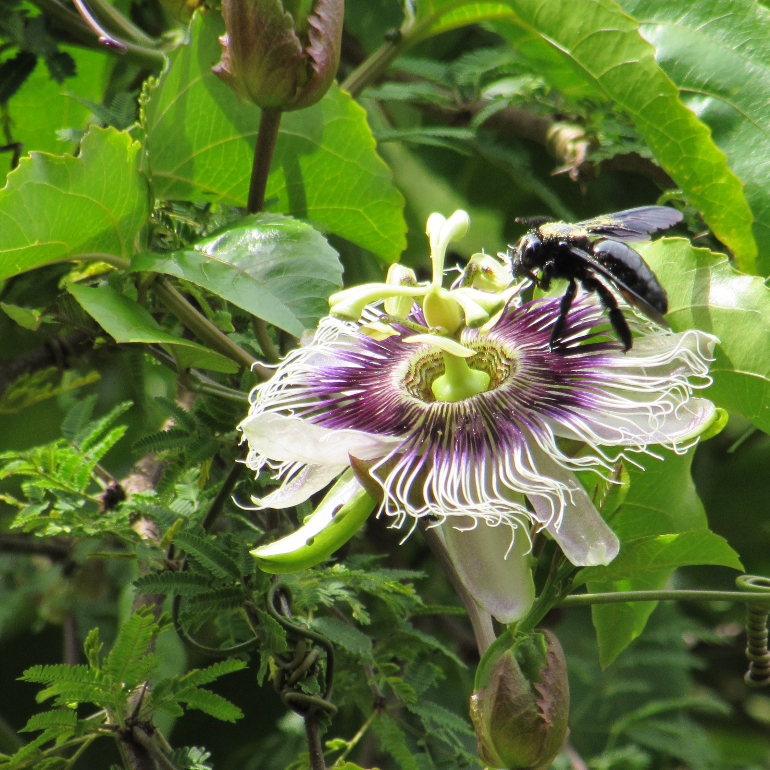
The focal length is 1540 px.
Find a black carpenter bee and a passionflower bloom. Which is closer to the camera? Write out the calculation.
Black carpenter bee: pixel (597, 263), depth ≈ 20.8 cm
Passionflower bloom: pixel (478, 422), depth ≈ 23.1 cm
Depths: 20.8 < 23.1
Closer: black carpenter bee
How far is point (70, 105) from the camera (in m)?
0.318
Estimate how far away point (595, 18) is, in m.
0.244
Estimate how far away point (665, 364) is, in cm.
22.1
